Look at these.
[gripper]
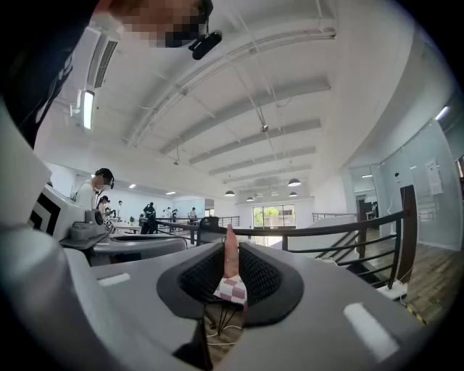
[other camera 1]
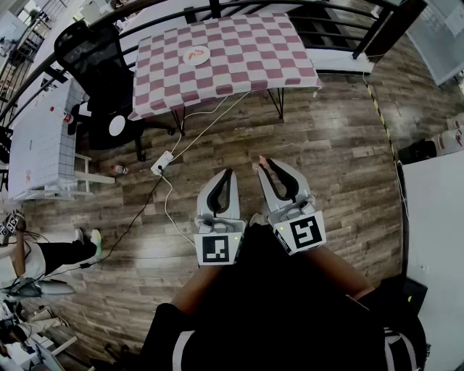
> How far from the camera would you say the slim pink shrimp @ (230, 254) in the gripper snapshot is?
0.10 m
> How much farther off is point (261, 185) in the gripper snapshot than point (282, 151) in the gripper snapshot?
2.03 m
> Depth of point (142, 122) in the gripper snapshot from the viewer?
2.01 m
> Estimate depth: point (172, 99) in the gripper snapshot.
1.64 m
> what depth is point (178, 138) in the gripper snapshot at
3.28 m
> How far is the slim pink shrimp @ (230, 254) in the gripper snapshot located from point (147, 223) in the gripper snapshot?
2.80 m
